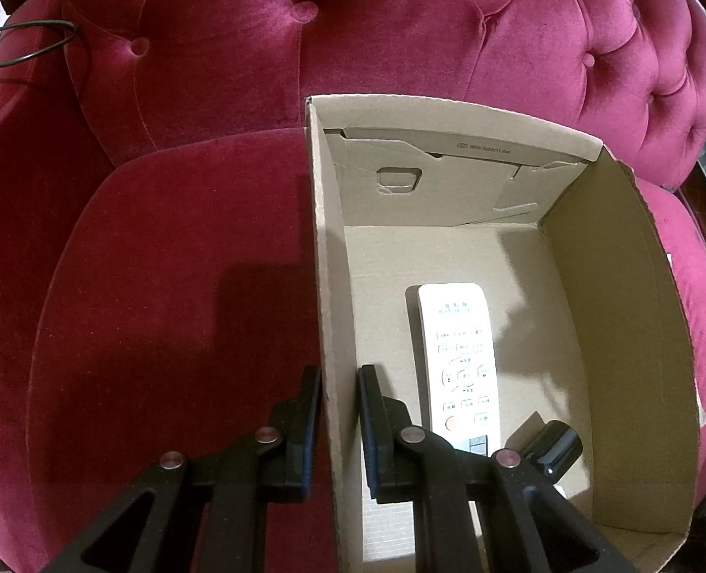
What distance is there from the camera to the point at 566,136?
0.158m

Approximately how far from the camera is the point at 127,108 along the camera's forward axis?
24.9cm

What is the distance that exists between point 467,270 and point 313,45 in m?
0.258

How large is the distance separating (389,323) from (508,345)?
93mm

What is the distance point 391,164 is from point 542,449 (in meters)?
0.209

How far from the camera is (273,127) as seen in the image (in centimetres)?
31.4

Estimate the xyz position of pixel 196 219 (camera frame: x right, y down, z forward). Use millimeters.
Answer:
(-138, -60, 247)

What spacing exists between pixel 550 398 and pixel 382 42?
0.351 meters

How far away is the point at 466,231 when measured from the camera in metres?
0.247

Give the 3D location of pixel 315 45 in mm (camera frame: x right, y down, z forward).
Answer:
(-33, -239, 238)

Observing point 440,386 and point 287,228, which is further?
point 287,228

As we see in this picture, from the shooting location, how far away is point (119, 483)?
14.2 cm

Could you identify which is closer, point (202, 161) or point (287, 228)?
point (287, 228)

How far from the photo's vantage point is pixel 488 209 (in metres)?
0.232

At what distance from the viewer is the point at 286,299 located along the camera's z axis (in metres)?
0.216

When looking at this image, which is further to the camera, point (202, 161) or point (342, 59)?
point (202, 161)

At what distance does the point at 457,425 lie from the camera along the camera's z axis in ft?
0.551

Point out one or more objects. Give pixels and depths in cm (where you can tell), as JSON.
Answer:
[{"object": "cable", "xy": [26, 58]}, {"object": "remote", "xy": [461, 365], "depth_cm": 18.0}]
